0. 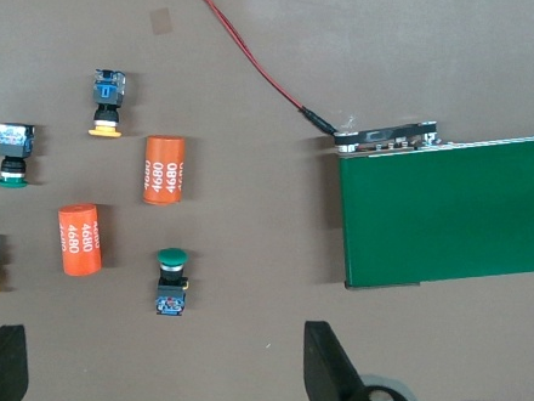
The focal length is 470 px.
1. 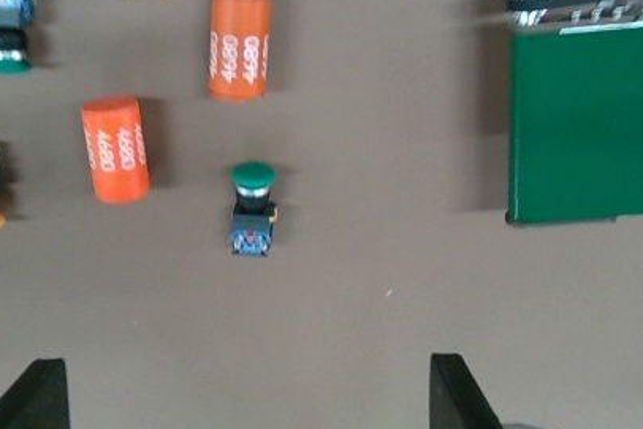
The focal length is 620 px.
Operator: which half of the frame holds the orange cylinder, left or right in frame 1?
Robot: left
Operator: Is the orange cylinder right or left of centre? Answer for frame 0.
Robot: left
